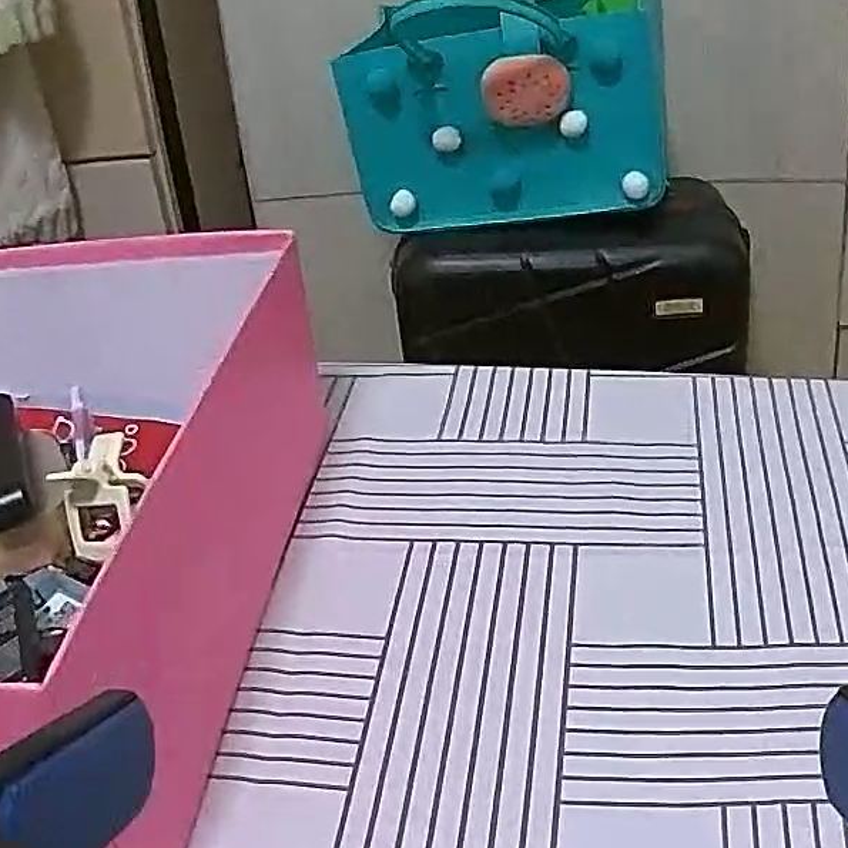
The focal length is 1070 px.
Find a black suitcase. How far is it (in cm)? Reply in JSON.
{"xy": [570, 287], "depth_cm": 101.5}
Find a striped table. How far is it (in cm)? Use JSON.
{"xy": [713, 614], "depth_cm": 41.6}
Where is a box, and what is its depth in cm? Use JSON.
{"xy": [200, 529], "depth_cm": 35.8}
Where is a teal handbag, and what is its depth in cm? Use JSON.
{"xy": [499, 123], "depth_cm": 94.8}
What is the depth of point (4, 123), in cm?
123.9
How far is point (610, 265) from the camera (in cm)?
100.5
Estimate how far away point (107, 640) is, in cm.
28.7
